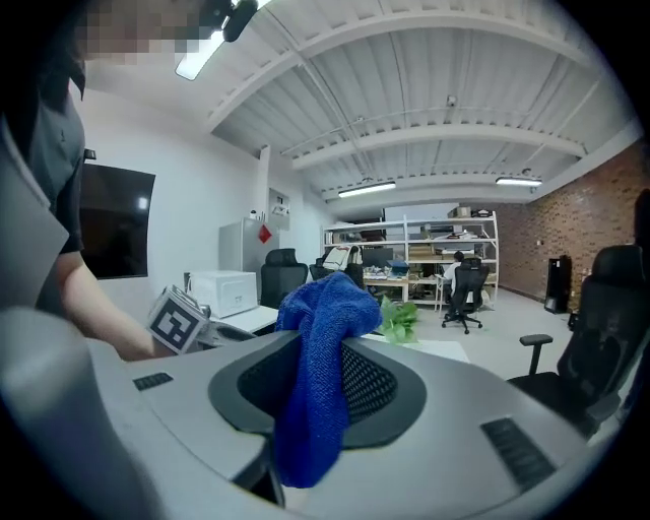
Question: Which is closest to the camera between point x=314, y=117 and point x=271, y=174?
Answer: Should be point x=314, y=117.

Question: So how far away from us is point x=408, y=182 in this picture?
Answer: Point x=408, y=182 sits about 9.7 feet away.

Question: Roughly how far is point x=397, y=202 from point x=408, y=182 in the actual scene?
Answer: Straight line: 2.0 feet.

Question: I want the depth gap: how far behind point x=417, y=260 is point x=397, y=202?
Answer: I'd say 2.2 feet.

Question: What is the distance between the camera and point x=397, y=166?
Answer: Estimated at 8.4 feet.

Question: How far is point x=411, y=169 from where the picture was taken?
Answer: Close to 8.6 feet.

